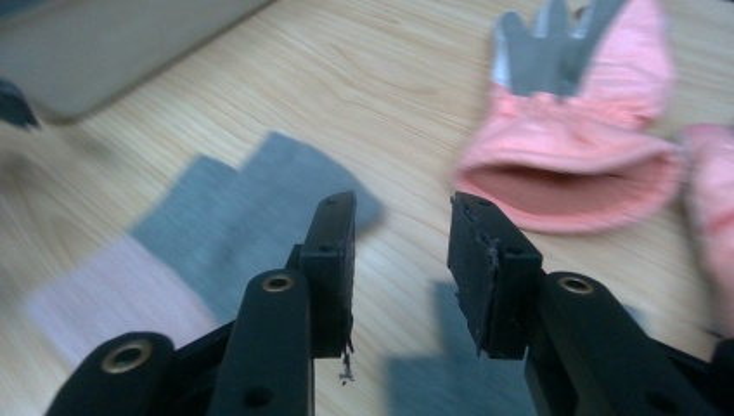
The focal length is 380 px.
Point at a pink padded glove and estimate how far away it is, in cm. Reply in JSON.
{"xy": [561, 162], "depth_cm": 16.8}
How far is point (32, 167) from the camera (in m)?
0.240
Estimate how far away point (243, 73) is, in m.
0.288
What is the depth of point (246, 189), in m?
0.212
